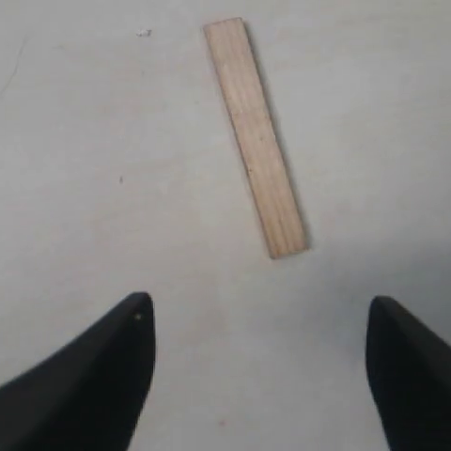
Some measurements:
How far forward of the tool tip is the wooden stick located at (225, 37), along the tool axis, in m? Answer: 0.126 meters.
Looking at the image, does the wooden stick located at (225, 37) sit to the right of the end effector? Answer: Nope.
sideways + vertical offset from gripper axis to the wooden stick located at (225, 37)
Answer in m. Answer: Left by 0.017 meters, then up by 0.069 meters.
